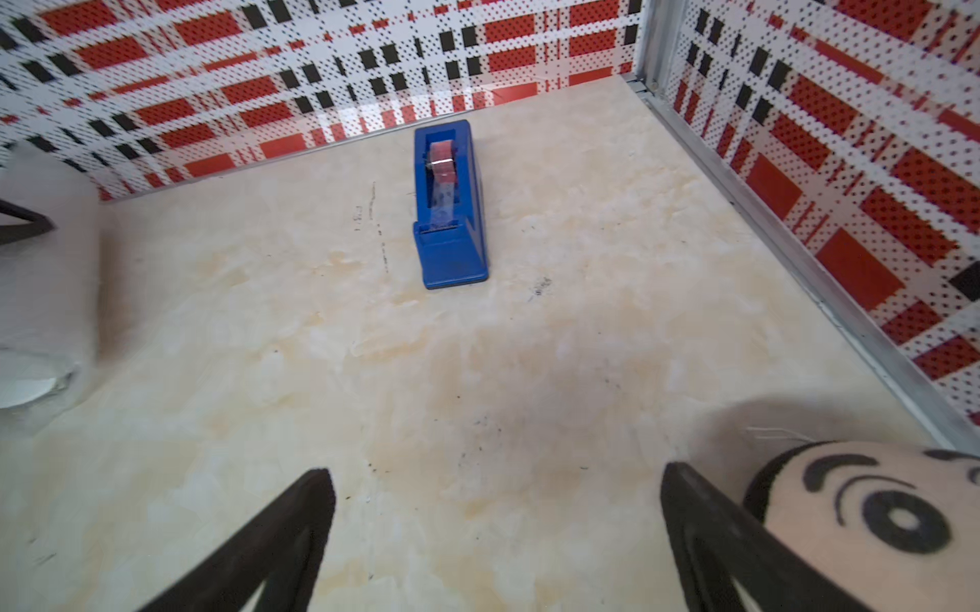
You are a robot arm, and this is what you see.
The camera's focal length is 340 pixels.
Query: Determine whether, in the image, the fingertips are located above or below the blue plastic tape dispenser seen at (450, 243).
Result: The fingertips appear below the blue plastic tape dispenser seen at (450, 243) in the image.
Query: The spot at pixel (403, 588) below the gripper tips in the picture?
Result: Yes.
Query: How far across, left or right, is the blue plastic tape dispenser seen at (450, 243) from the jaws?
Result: The side offset from the fingertips to the blue plastic tape dispenser seen at (450, 243) works out to 3.8cm to the left.
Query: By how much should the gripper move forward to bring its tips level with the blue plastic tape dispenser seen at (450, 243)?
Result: Only counting the approach direction, the blue plastic tape dispenser seen at (450, 243) is forward of the fingertip plane by 21.3cm.
